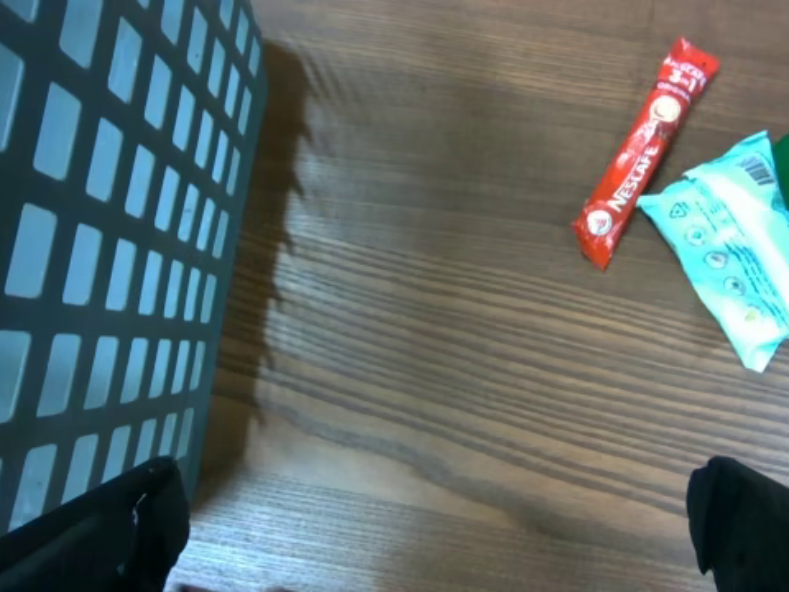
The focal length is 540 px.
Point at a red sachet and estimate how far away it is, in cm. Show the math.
Pixel: (691, 66)
Opposite edges: (585, 253), (699, 49)
Size in pixels = √((699 − 585)² + (253 − 49)²) = 234 px
Actual size ≈ 15.0 cm
Depth = focal length × actual size / size in pixels = 540 × 15.0 / 234 = 34.6 cm
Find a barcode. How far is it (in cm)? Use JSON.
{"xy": [752, 165], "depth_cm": 30.1}
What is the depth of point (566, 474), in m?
0.32
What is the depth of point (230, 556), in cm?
32.4
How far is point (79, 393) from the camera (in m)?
0.18
